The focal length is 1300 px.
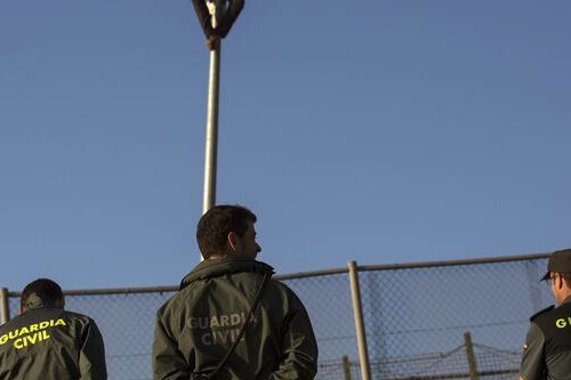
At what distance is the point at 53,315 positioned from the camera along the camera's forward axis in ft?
22.7

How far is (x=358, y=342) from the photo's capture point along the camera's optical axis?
10.5 m

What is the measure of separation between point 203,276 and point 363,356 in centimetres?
518

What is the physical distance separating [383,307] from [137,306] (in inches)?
79.0

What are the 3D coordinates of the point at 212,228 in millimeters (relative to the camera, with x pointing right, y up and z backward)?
(-312, -167, -5572)

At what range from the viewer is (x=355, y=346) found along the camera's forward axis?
34.6 feet

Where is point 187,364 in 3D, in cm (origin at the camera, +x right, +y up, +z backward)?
(-42, -74, -551)

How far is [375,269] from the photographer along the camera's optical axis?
10717mm

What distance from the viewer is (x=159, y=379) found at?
5.49 metres

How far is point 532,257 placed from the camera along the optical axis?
1091cm

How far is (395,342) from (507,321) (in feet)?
3.11

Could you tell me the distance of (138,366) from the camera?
10101mm

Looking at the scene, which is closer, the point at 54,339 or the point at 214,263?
the point at 214,263

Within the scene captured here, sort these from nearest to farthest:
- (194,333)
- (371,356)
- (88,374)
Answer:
(194,333) < (88,374) < (371,356)

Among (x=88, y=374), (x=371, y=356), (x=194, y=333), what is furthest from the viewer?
(x=371, y=356)

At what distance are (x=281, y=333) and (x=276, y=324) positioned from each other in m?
0.06

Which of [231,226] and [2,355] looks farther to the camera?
[2,355]

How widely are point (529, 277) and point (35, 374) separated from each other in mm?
5250

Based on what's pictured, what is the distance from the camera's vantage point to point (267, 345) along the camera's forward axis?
17.7 feet

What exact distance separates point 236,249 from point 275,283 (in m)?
0.23

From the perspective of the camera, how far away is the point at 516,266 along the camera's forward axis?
10.9 metres

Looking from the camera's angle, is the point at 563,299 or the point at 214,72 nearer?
the point at 563,299

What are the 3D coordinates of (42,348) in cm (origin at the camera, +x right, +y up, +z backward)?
(-129, -84, -683)
